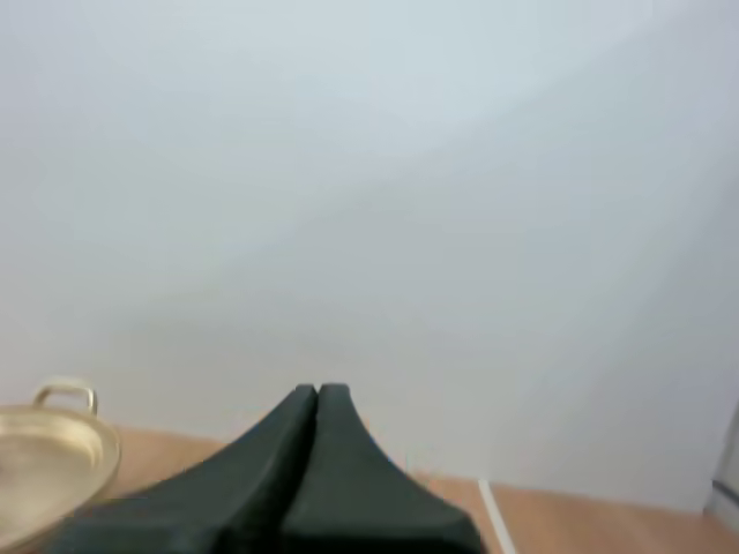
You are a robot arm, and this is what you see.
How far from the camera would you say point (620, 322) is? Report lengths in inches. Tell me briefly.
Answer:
About 18.6 inches.
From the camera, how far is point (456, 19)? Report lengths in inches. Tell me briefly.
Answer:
It's roughly 16.5 inches from the lens.
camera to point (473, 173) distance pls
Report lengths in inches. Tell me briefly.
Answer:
Maybe 17.5 inches.
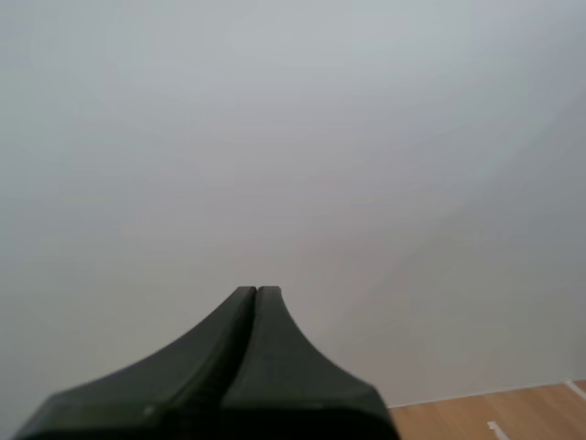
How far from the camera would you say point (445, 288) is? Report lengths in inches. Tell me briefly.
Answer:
About 21.4 inches.
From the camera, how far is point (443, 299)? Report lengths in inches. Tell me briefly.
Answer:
It's roughly 21.6 inches from the lens.
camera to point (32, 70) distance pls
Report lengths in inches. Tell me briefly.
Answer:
Maybe 17.5 inches.
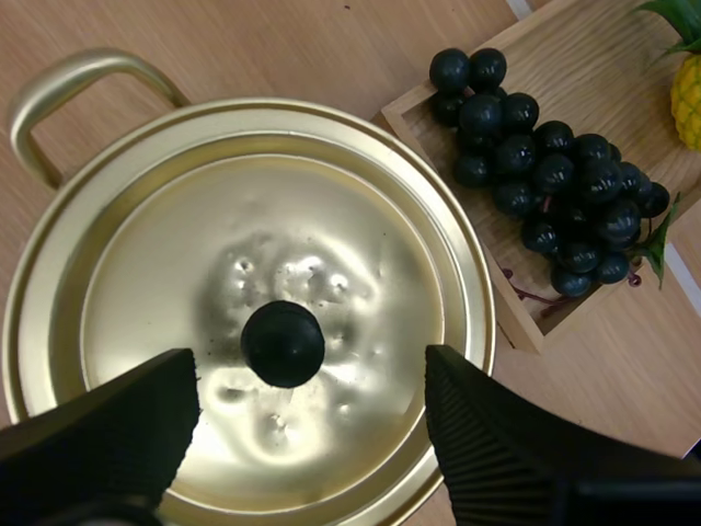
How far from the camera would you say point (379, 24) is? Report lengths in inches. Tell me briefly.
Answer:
About 9.6 inches.
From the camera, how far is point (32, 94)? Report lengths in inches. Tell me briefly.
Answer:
It's roughly 4.8 inches from the lens.
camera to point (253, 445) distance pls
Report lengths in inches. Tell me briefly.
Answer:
Maybe 6.0 inches.
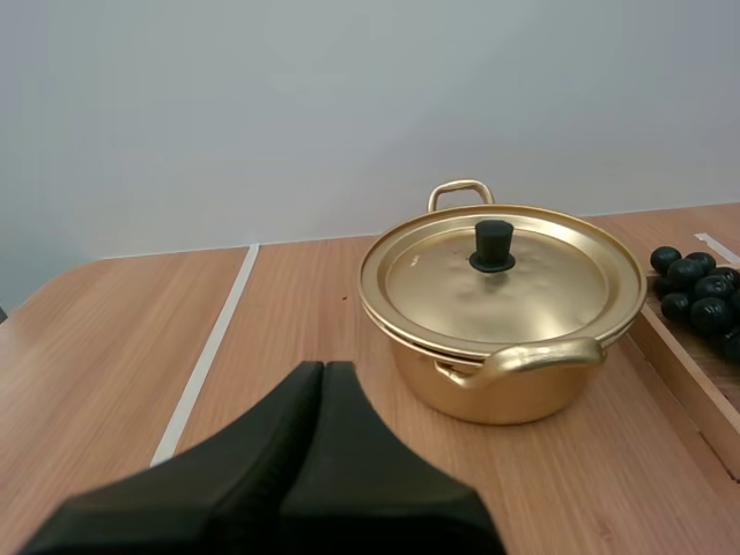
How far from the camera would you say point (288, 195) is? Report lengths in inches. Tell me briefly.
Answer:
About 18.7 inches.
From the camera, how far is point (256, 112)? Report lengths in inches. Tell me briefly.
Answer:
It's roughly 16.8 inches from the lens.
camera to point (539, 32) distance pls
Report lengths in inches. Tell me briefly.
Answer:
Maybe 15.4 inches.
